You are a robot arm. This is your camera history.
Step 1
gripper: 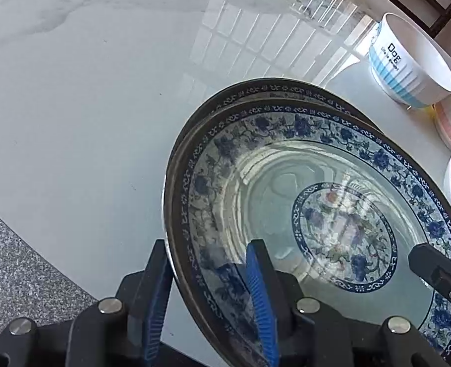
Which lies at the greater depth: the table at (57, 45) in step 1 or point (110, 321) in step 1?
The table at (57, 45) in step 1.
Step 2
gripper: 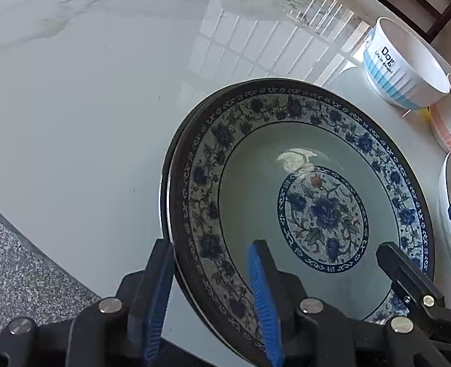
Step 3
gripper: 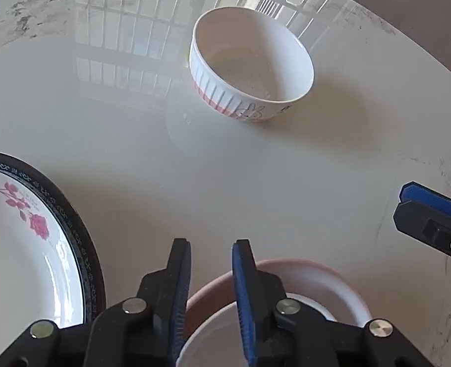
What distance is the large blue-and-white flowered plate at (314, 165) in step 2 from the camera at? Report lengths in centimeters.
19.8 cm.
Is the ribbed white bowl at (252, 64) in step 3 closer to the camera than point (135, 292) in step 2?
No.
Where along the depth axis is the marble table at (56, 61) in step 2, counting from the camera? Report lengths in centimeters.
17.8 cm.
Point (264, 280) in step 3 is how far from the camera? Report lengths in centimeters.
9.8 cm.
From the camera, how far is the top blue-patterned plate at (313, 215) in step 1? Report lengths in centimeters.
16.6 cm.
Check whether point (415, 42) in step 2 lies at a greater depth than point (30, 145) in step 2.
Yes.
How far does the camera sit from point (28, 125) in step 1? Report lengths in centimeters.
14.8 cm.
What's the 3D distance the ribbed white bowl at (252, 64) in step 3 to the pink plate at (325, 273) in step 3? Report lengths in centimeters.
21.3 cm.
